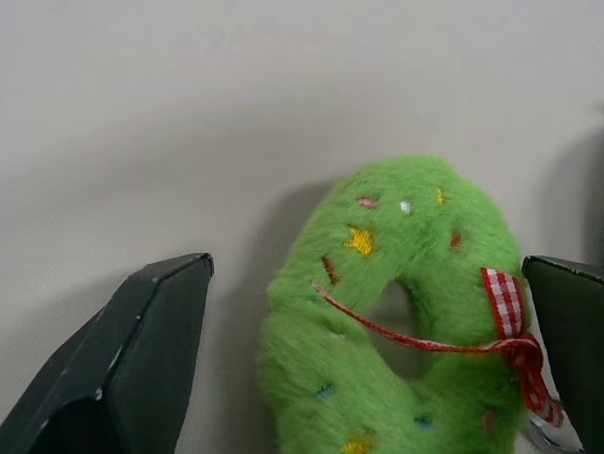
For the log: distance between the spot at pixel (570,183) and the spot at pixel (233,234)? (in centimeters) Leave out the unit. 9.8
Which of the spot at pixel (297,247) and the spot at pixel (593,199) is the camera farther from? spot at pixel (593,199)
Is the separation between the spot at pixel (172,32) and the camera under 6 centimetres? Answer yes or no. no
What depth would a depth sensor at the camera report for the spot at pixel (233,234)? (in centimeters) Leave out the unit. 11.4
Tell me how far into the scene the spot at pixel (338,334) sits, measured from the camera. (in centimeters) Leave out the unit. 8.8
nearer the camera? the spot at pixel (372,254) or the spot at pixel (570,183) spot at pixel (372,254)
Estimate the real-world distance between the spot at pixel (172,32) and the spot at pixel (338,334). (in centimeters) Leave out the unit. 10.0
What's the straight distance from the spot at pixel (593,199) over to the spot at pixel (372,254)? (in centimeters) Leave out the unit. 8.1
